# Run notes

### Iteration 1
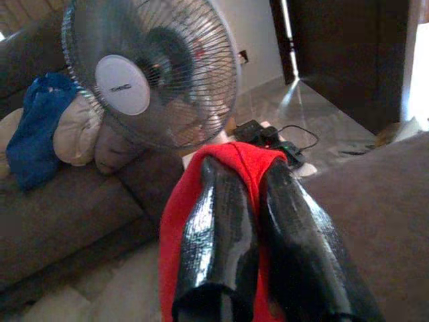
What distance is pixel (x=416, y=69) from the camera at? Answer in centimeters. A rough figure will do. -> 87 centimeters
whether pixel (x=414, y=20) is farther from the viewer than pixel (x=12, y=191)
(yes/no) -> no
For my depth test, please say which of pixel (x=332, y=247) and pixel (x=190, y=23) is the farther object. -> pixel (x=190, y=23)
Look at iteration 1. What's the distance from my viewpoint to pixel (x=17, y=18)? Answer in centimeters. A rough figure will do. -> 125 centimeters

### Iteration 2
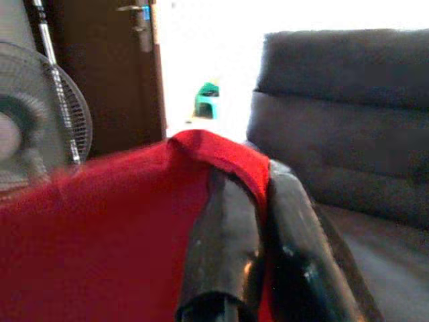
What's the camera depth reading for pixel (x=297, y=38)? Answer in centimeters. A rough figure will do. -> 83 centimeters

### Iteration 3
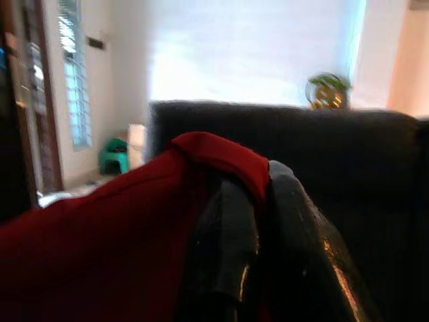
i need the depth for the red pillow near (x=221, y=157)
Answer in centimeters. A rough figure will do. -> 8 centimeters
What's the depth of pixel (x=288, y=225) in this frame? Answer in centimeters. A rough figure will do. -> 6 centimeters
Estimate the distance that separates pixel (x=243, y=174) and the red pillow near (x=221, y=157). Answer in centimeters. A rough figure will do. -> 1 centimeter

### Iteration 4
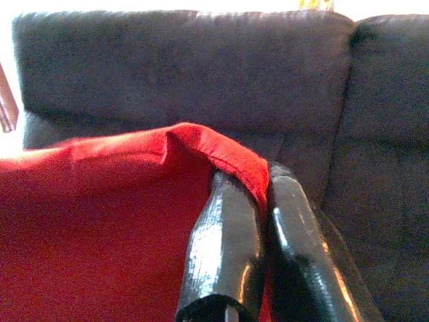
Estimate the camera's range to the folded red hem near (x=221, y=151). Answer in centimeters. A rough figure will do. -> 7 centimeters
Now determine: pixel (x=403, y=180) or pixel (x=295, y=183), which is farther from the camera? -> pixel (x=403, y=180)
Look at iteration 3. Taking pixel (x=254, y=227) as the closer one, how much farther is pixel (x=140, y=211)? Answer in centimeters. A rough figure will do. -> 3 centimeters
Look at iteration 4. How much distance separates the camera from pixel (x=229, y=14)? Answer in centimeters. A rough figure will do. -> 45 centimeters
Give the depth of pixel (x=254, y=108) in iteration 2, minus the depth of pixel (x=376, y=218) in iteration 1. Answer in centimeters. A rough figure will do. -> 63 centimeters
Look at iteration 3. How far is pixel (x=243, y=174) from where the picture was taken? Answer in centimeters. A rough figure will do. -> 7 centimeters
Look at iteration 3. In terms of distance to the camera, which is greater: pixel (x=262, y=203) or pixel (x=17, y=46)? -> pixel (x=17, y=46)
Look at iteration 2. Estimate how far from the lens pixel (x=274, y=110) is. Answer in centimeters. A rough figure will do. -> 88 centimeters
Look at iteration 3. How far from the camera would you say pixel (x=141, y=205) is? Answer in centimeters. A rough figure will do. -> 9 centimeters
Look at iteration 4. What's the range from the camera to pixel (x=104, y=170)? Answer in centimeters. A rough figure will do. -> 9 centimeters
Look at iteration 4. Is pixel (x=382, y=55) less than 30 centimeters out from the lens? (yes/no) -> no
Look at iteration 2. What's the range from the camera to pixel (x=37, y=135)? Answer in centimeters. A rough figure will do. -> 58 centimeters
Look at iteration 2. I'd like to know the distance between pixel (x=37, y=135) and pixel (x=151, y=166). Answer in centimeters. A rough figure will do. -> 60 centimeters
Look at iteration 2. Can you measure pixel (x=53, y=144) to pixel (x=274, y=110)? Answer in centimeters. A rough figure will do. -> 63 centimeters
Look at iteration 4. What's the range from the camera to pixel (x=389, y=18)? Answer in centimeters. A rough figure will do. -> 43 centimeters
